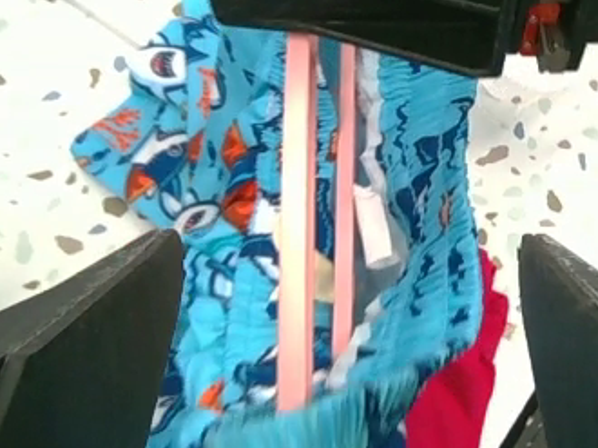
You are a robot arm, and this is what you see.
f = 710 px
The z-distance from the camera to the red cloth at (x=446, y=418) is 48 centimeters.
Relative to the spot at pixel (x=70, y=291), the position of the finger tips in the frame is higher.
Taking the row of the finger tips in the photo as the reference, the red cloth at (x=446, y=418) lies below it.
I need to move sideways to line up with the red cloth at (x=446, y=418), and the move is 5 centimeters right.
